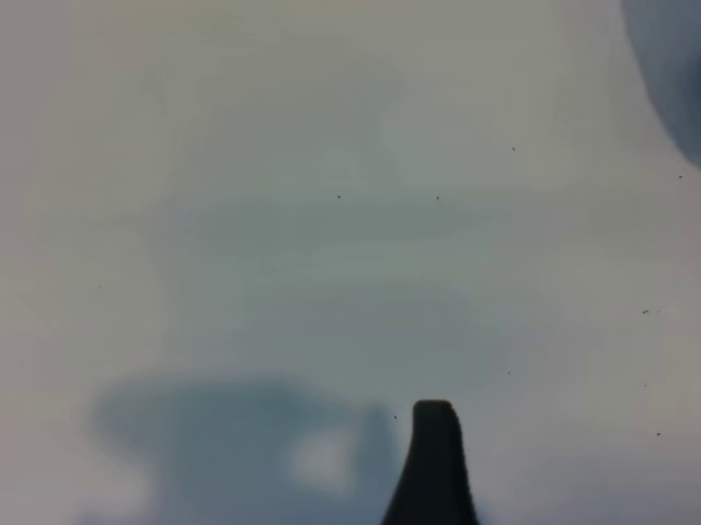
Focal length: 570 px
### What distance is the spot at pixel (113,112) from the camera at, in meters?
0.388 meters

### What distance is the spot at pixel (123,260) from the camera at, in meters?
0.344 meters

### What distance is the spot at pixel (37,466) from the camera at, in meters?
0.300 meters

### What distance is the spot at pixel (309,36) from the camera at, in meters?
0.417 meters

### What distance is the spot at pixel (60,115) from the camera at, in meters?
0.387 meters

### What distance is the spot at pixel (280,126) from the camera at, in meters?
0.393 meters

